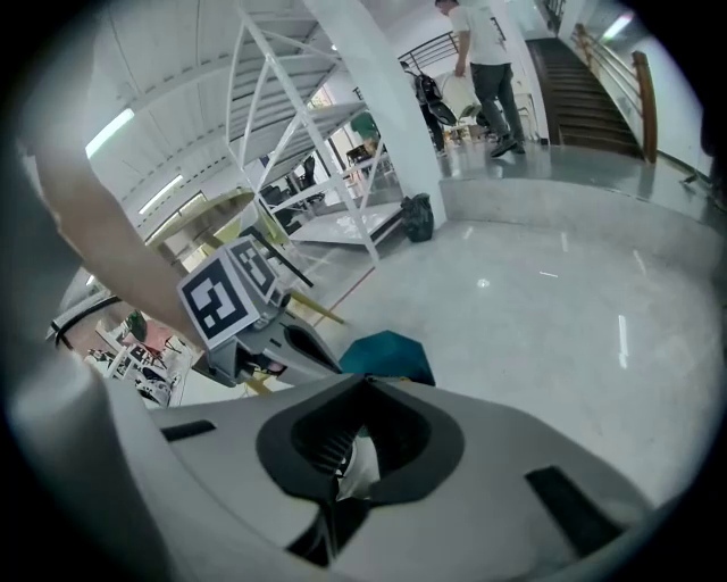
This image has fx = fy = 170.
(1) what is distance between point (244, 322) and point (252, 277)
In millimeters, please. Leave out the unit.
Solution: 41
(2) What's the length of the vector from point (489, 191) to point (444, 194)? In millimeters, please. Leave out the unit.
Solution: 327
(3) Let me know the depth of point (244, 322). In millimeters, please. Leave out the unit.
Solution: 115
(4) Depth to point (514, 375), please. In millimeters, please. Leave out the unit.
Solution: 398
